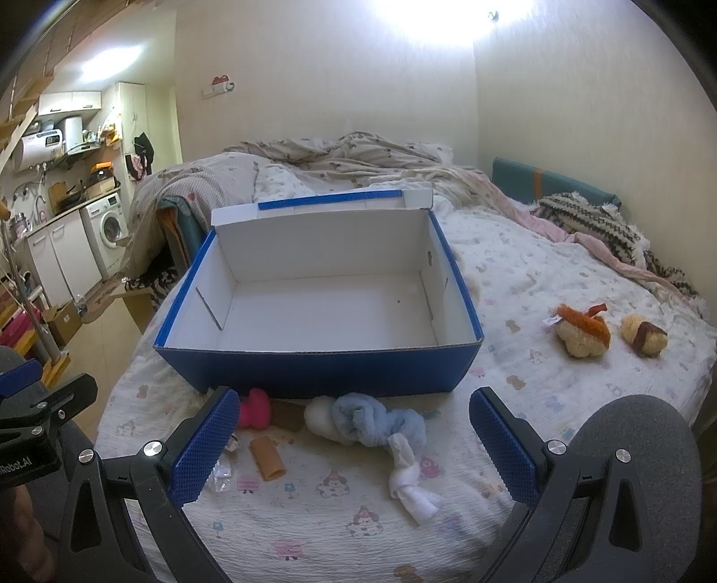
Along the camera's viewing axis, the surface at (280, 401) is 31.2 cm out.
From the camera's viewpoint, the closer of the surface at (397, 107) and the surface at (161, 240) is the surface at (161, 240).
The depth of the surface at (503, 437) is 7.5 cm.
